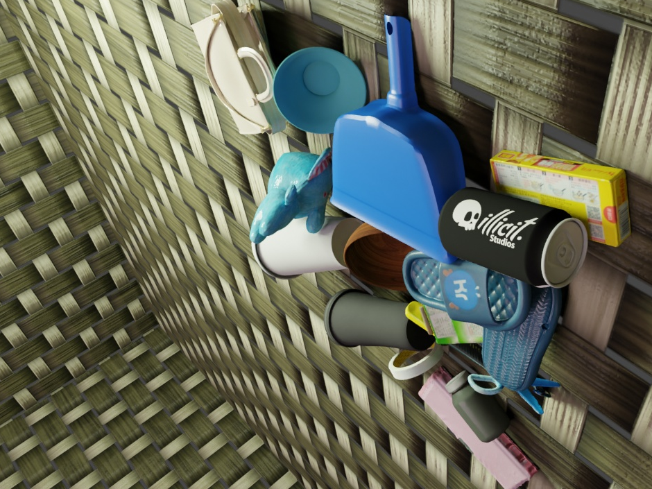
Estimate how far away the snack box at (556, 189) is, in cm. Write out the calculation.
Opposite edges: (492, 183), (629, 207)
Actual span across the view ≈ 14.4 cm
Span in pixels = √((629 - 492)² + (207 - 183)²) = 139 px
Focal length ≈ 640 px
Depth = focal length · actual span / span in pixels = 640 · 14.4 / 139 = 66.3 cm
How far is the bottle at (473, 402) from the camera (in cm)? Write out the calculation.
Opposite edges: (455, 376), (500, 435)
Actual span across the view ≈ 11.9 cm
Span in pixels = √((500 - 455)² + (435 - 376)²) = 74 px
Depth = focal length · actual span / span in pixels = 640 · 11.9 / 74 = 102.9 cm
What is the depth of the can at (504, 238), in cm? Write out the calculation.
Opposite edges: (441, 210), (583, 261)
Actual span across the view ≈ 15.8 cm
Span in pixels = √((583 - 441)² + (261 - 210)²) = 151 px
Depth = focal length · actual span / span in pixels = 640 · 15.8 / 151 = 67.0 cm
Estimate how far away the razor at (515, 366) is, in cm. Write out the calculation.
Opposite edges: (482, 344), (549, 344)
Actual span across the view ≈ 9.6 cm
Span in pixels = 549 - 482 = 67 px
Depth = focal length · actual span / span in pixels = 640 · 9.6 / 67 = 91.7 cm
